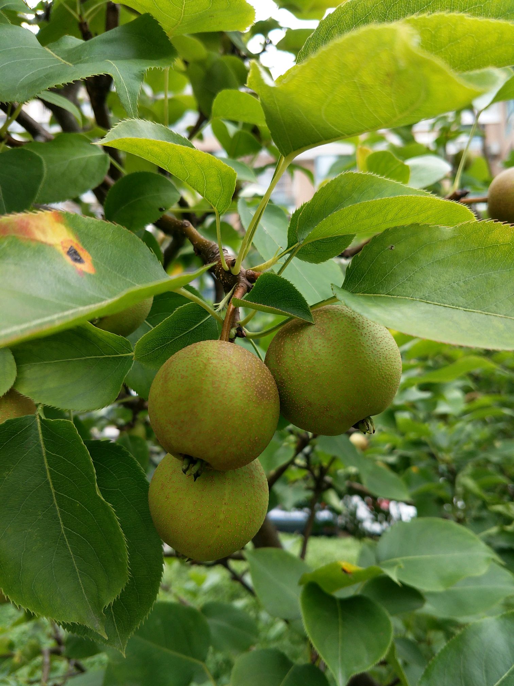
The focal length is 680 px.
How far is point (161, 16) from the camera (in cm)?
34.7
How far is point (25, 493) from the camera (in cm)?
29.8
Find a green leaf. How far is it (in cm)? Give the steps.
Location: (359, 90)
Opposite edges: (262, 106), (484, 88)
Apparent size = √((484 − 262)² + (106 − 88)²) = 223 px
Actual size ≈ 7.6 cm
Depth = focal length × actual size ÷ apparent size = 680 × 7.6 ÷ 223 = 23.2 cm
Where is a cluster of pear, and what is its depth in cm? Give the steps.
Location: (244, 420)
Opposite edges: (152, 511), (372, 322)
Apparent size = √((372 − 152)² + (511 − 322)²) = 290 px
Actual size ≈ 12.1 cm
Depth = focal length × actual size ÷ apparent size = 680 × 12.1 ÷ 290 = 28.4 cm
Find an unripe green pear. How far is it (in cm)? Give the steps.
Location: (333, 370)
Opposite edges: (277, 382), (399, 355)
Apparent size = √((399 − 277)² + (382 − 355)²) = 125 px
Actual size ≈ 5.3 cm
Depth = focal length × actual size ÷ apparent size = 680 × 5.3 ÷ 125 = 28.8 cm
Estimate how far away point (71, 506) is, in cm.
29.4
